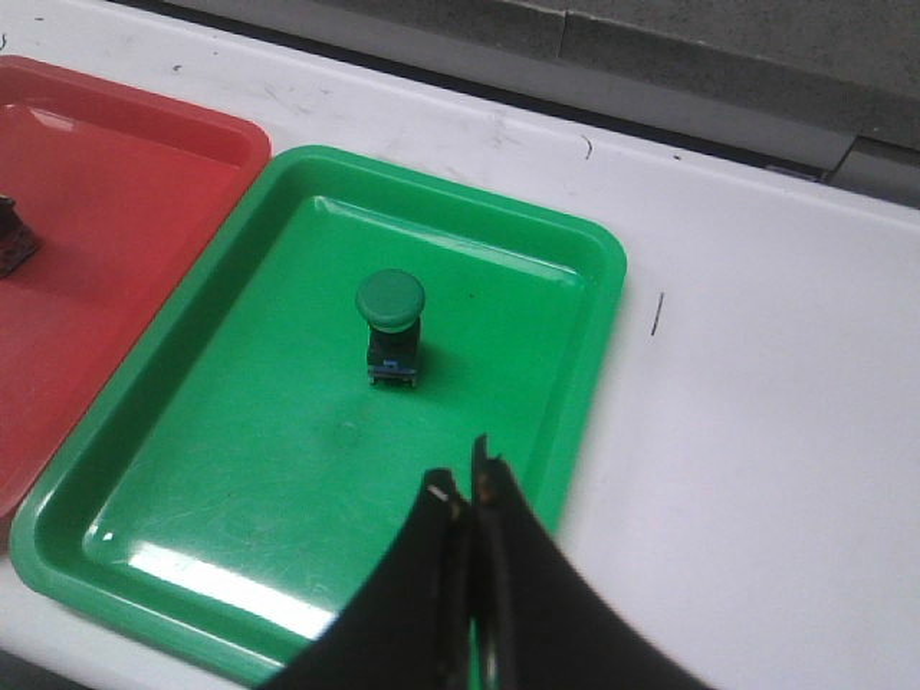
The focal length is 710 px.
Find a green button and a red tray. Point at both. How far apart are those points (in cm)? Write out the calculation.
Green button: pixel (391, 295), depth: about 38.3 cm
Red tray: pixel (122, 176), depth: about 51.8 cm
Offset in the image plane: about 22.7 cm
Depth offset = 51.8 - 38.3 = 13.5 cm
Straight-line distance = sqrt(offset in the image plane^2 + depth offset^2) = sqrt(22.7^2 + 13.5^2) = 26.4 cm
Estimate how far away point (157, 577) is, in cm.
36.5
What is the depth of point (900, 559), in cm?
39.3
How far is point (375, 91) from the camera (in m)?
0.59
